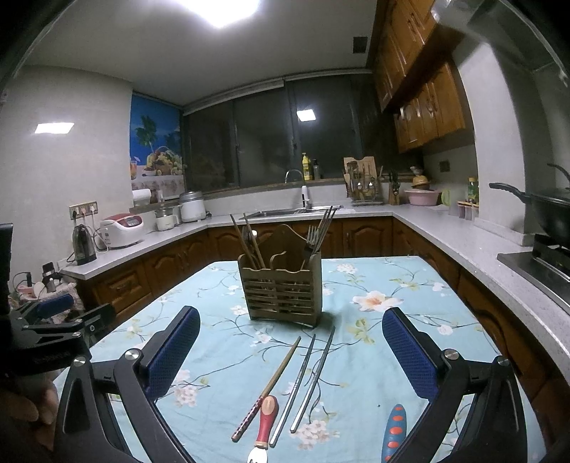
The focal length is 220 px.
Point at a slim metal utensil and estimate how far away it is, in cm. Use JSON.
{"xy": [325, 352], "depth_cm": 31.9}
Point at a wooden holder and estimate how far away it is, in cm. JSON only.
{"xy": [285, 293], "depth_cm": 39.6}
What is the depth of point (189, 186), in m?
2.405
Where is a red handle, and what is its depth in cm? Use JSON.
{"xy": [270, 407], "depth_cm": 21.4}
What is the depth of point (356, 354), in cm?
30.3
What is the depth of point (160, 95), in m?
1.680
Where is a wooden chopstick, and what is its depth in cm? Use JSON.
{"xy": [285, 360], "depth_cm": 31.0}
